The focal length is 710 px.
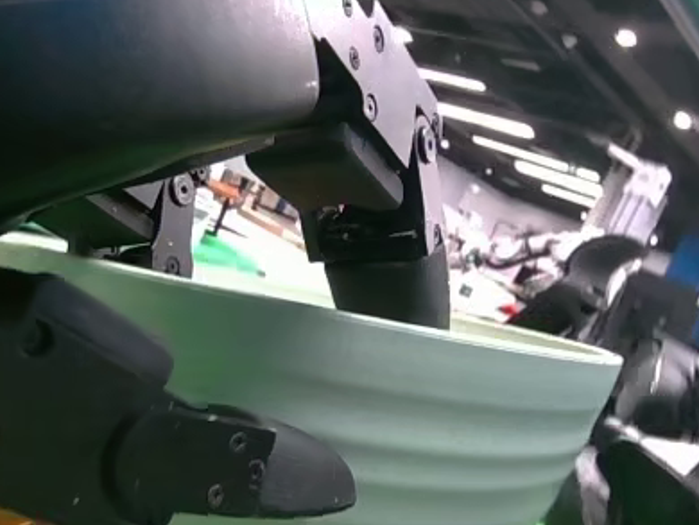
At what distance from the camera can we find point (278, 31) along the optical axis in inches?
4.02

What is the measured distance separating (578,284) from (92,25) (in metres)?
2.214

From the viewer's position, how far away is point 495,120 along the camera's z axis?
6.356 m

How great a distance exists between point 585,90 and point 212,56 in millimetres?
6667

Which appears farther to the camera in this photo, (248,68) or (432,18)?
(432,18)

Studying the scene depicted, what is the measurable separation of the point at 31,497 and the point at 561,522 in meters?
0.244

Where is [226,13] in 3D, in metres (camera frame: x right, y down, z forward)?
(-0.016, -0.032, 0.094)

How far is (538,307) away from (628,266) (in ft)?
1.055

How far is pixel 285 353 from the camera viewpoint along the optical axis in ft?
0.490

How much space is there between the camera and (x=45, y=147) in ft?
0.247

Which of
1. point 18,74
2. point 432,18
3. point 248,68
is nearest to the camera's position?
point 18,74

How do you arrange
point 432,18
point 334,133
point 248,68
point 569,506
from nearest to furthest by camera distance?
point 248,68
point 334,133
point 569,506
point 432,18

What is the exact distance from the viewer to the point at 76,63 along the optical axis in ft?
0.252

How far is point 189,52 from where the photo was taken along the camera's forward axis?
0.291 ft

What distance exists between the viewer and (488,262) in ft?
9.081

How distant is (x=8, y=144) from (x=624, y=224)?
2.988m

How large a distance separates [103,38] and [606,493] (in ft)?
0.843

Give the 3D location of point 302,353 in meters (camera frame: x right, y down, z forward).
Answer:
(-0.010, 0.020, 0.150)

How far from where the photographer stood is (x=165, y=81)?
0.086 m

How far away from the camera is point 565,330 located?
2214mm

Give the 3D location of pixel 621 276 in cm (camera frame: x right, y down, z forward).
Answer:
(89.1, 4.9, 233.1)

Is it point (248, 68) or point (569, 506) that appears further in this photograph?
point (569, 506)

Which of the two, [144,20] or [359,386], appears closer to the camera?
[144,20]
